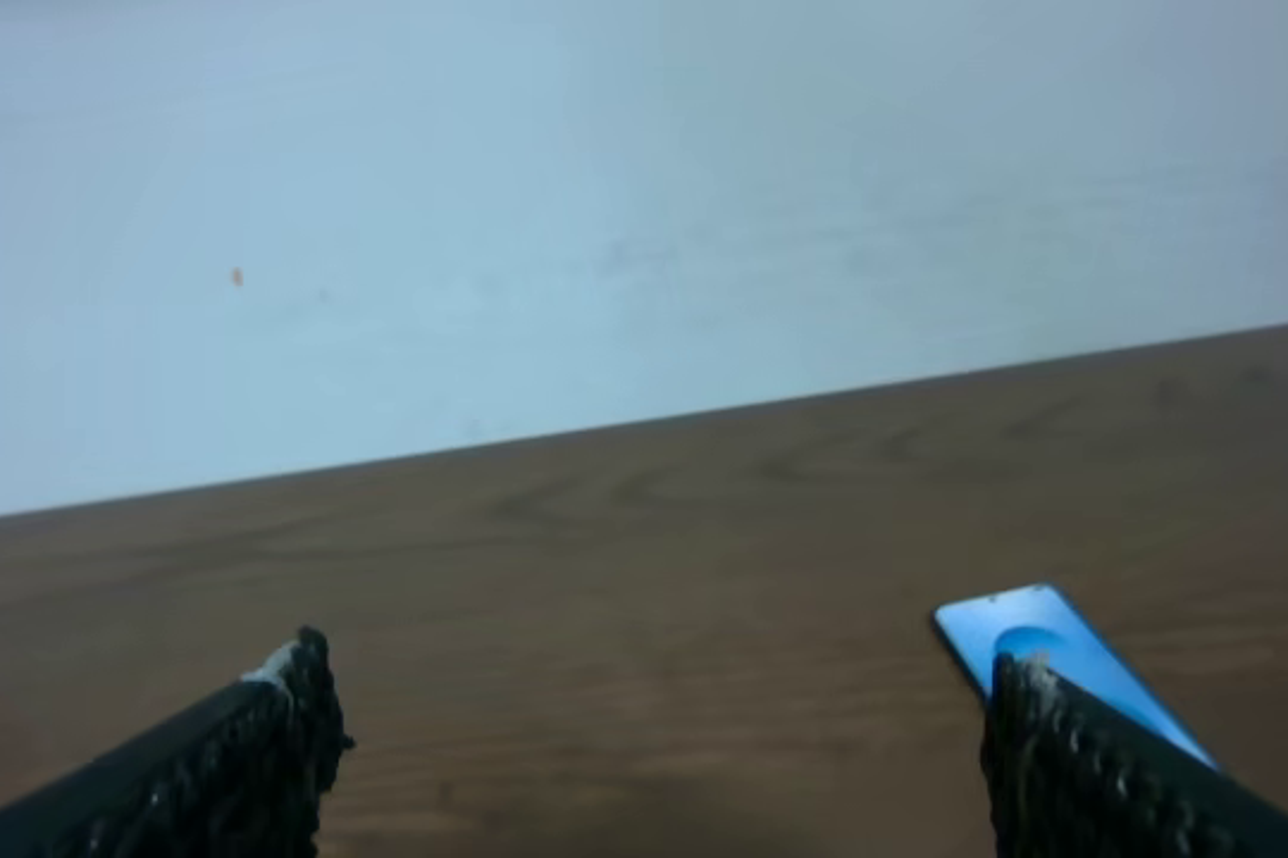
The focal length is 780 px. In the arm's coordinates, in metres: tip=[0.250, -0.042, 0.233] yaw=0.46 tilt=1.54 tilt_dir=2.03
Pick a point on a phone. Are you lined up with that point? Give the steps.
Phone: pixel (1022, 620)
Going straight down, the gripper lands: below the image
Offset right in the image ≈ 0.171 m
Offset up in the image ≈ 0.250 m
Image right, in the arm's axes = (cos(yaw), sin(yaw)) = (cos(0.46), sin(0.46)) = (0.896, 0.444)
Image up, in the arm's axes = (-sin(yaw), cos(yaw)) = (-0.444, 0.896)
Move = offset right · image right + offset up · image up = 0.171 · (0.896, 0.444) + 0.250 · (-0.444, 0.896) = (0.042, 0.300) m
Goal = tip + move = (0.250, -0.042) + (0.042, 0.300) = (0.292, 0.258) m
Distance to move = √(0.042² + 0.300²) = 0.303 m
Lined up (within 0.02 m)? 0.303 ≥ 0.02, so no
